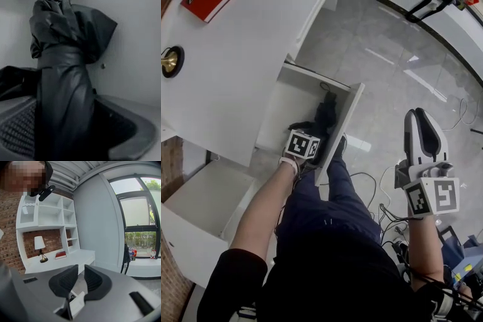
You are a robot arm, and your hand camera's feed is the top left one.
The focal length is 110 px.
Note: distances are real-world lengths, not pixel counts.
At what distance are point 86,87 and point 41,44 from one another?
2.39 inches

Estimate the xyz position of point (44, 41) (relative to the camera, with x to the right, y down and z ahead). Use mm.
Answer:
(-35, -36, 103)

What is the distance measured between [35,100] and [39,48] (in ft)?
0.166

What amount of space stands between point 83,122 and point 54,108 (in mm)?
28

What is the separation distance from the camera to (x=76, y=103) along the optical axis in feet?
0.347

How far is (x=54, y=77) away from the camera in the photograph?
103 mm

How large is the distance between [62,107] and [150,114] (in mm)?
71

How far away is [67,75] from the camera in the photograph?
104 mm

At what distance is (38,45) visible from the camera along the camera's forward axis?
106mm

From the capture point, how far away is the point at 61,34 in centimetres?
10.1

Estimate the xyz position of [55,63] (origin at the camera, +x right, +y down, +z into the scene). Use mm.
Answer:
(-23, -15, 104)

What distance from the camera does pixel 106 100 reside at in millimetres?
114

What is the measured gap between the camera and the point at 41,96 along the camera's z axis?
0.106m

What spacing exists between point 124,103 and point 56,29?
3.70 inches

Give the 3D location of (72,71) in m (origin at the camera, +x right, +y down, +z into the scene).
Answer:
(-0.007, -0.008, 0.105)

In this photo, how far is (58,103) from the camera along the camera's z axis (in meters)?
0.104

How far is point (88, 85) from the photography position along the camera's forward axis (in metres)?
0.112
